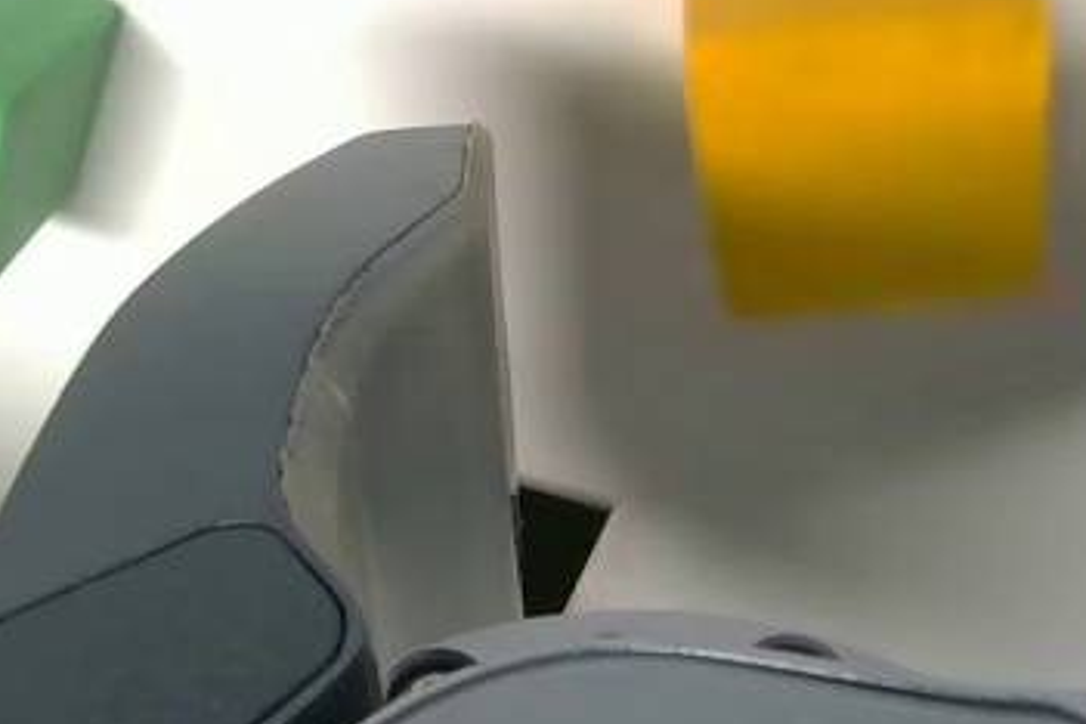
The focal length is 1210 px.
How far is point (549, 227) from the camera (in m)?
0.20
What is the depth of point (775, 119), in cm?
14.3
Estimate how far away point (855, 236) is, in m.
0.15
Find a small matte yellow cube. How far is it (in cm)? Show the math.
Pixel: (867, 47)
Endpoints: (692, 121), (1050, 90)
Size in the image = √((1050 - 692)² + (121 - 90)²) = 359 px
True size ≈ 4.0 cm
Depth = focal length · true size / size in the image = 1210 · 4.0 / 359 = 13.5 cm
